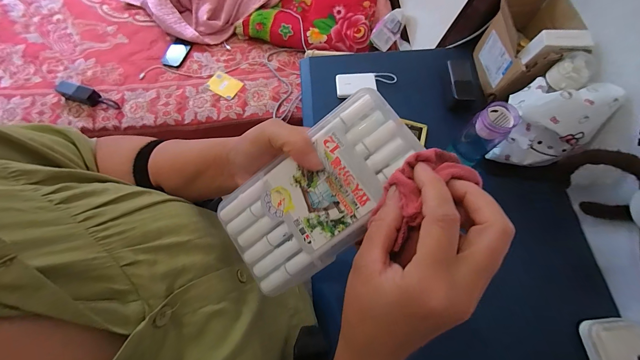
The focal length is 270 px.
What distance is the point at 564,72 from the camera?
54.4 centimetres

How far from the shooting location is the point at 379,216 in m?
0.177

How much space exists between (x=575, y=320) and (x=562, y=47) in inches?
21.95

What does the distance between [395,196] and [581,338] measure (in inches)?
25.00

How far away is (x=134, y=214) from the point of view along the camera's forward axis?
20.6cm

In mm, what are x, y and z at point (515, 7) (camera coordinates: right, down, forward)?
(513, -451, 711)

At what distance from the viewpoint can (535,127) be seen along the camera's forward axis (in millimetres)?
564

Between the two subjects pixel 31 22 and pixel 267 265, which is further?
pixel 31 22

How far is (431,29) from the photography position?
48.55 inches

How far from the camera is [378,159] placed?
0.205 metres

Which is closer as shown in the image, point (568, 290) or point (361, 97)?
point (361, 97)

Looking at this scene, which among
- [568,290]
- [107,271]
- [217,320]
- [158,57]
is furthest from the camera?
[158,57]

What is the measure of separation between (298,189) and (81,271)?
144 mm

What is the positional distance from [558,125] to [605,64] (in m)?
0.173

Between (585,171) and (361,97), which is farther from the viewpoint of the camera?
(585,171)

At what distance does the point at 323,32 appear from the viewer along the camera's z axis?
1.187m

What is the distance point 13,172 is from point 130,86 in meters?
1.244

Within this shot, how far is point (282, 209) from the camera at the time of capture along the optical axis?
8.60 inches

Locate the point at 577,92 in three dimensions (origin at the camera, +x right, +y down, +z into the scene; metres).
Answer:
(0.488, -0.165, 0.514)

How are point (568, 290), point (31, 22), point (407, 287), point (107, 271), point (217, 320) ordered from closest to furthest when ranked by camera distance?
point (407, 287) < point (107, 271) < point (217, 320) < point (568, 290) < point (31, 22)

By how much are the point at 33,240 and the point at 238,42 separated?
1315 millimetres

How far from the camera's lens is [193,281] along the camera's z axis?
20.7 cm

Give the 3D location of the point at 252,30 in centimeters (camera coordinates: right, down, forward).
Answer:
(-30.0, -66.8, 121.0)
